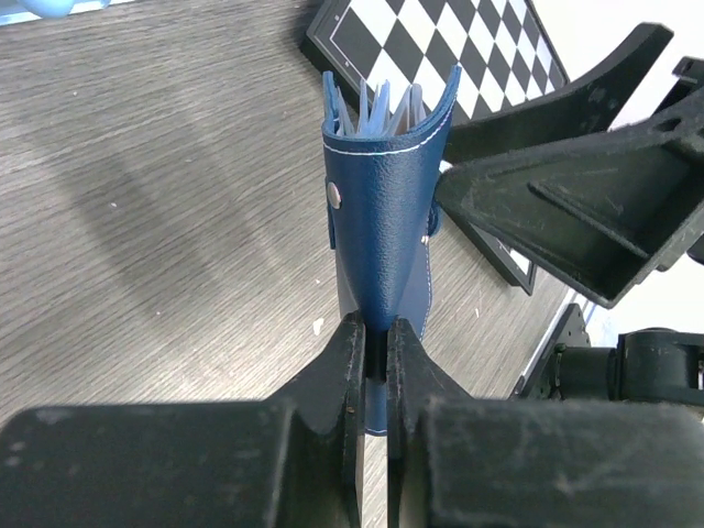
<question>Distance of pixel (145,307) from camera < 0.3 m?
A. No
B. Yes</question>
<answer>B</answer>
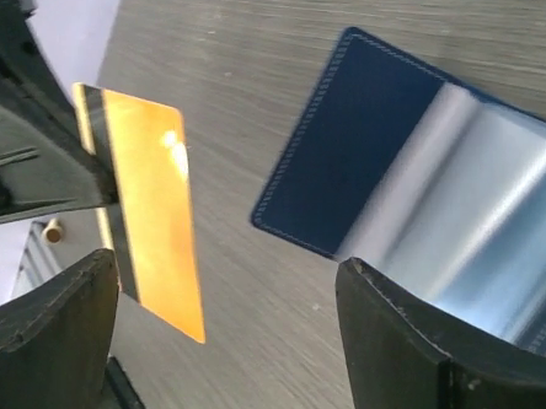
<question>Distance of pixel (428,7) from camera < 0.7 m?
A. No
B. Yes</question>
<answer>B</answer>
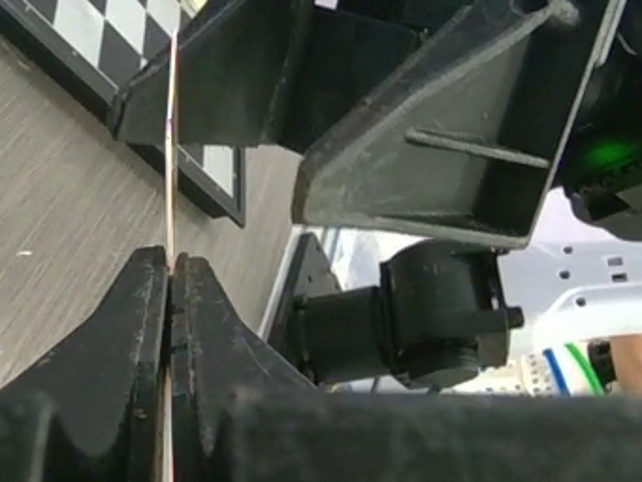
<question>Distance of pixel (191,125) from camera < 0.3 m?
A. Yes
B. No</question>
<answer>A</answer>
